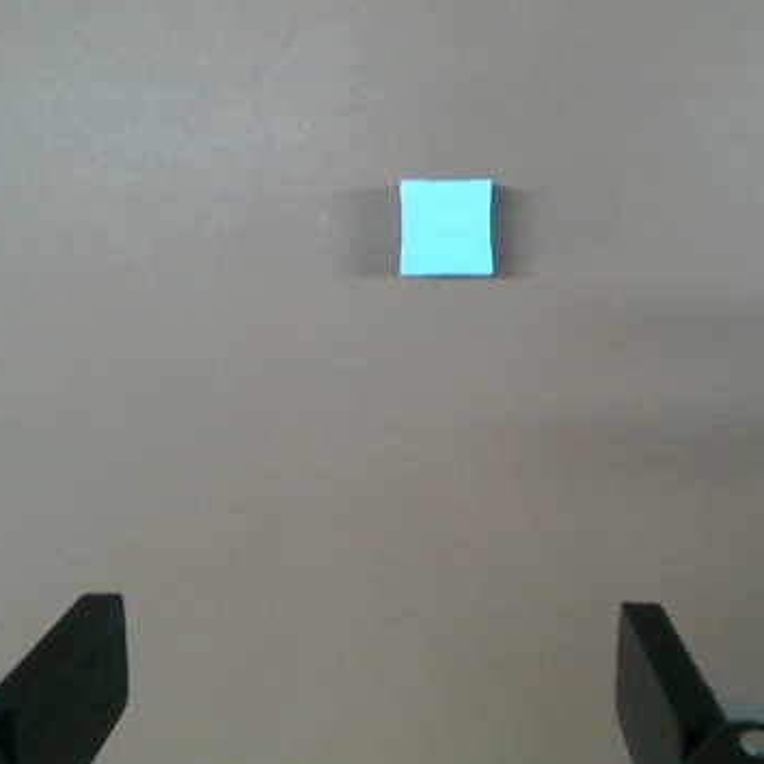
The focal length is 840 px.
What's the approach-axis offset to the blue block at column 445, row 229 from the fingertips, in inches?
About 15in, forward only.

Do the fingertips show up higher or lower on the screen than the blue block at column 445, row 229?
The fingertips are lower in the picture.

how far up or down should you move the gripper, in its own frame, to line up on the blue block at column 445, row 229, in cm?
You'd move 10cm up.

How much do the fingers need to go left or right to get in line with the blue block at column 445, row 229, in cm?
Roughly 2cm to the right.

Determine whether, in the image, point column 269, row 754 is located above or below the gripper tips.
Point column 269, row 754 appears below the gripper tips in the image.

